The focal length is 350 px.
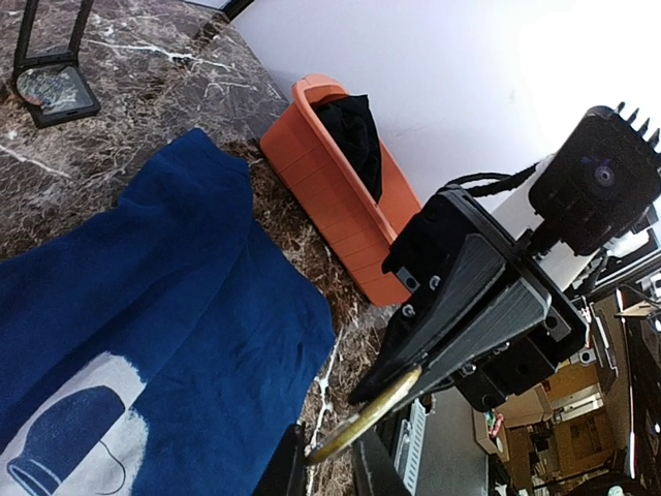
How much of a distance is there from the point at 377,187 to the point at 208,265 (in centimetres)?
43.9

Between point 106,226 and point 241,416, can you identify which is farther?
point 241,416

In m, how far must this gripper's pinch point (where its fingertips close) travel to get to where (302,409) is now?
0.241

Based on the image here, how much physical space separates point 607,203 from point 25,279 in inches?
11.14

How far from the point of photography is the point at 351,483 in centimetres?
33.3

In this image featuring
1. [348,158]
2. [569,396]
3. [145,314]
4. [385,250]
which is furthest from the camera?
[569,396]

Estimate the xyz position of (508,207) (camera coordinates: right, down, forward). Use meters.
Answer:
(0.087, -0.020, 0.148)

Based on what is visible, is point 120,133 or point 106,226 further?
point 120,133

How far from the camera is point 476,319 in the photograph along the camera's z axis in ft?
0.373

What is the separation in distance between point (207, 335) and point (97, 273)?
10.3 cm

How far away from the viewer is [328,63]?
2.231 ft

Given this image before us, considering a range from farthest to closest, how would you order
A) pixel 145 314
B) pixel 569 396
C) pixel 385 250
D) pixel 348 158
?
pixel 569 396
pixel 348 158
pixel 385 250
pixel 145 314

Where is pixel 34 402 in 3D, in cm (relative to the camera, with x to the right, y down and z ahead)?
(-15.0, 8.0, 13.0)

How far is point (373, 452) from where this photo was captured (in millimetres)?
74

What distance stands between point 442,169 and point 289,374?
56.1cm

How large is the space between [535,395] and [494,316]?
0.847m

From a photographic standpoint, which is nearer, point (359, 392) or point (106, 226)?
point (359, 392)

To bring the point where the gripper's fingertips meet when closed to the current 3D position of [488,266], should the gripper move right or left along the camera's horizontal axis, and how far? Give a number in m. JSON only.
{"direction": "right", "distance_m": 0.061}

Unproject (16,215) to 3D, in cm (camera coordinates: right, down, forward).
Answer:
(-21.0, -2.3, 17.9)

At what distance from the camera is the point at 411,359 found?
0.105 meters

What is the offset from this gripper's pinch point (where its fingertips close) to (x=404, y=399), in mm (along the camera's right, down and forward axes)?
(23, -8, 8)

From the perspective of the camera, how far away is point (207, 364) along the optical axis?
26.1 cm

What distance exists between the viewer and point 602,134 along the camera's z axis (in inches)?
3.18

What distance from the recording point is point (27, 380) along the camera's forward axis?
5.34 inches

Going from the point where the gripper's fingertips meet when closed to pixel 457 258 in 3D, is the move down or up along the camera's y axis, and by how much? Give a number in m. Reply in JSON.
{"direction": "up", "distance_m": 0.050}

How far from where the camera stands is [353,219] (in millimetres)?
471

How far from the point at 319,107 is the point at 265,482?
57.8 cm
